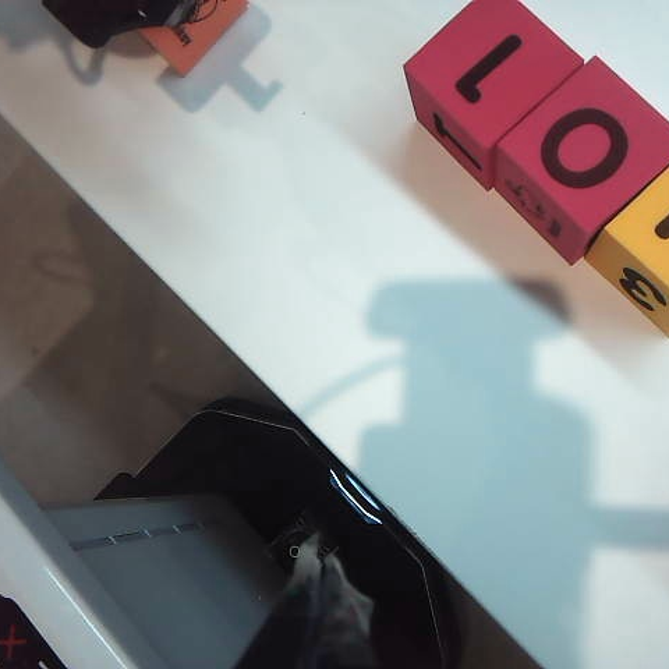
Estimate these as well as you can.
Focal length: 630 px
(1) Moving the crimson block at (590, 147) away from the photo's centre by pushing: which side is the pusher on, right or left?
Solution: left
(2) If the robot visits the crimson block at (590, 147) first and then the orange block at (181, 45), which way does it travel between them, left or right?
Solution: left
